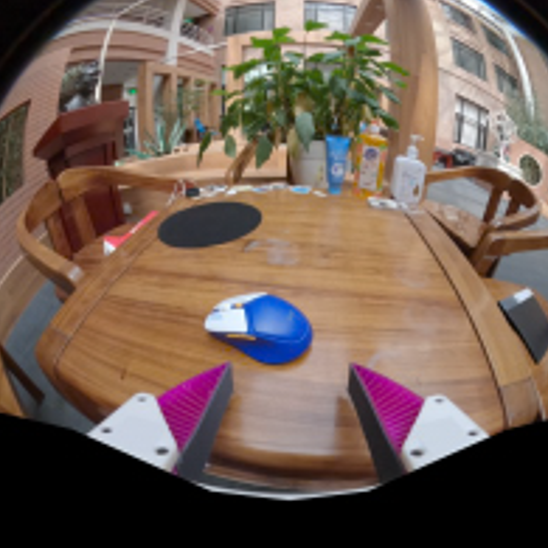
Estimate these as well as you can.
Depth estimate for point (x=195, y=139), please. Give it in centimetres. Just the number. 556.4
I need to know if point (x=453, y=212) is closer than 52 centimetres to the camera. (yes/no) No.
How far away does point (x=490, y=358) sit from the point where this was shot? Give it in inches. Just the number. 7.3
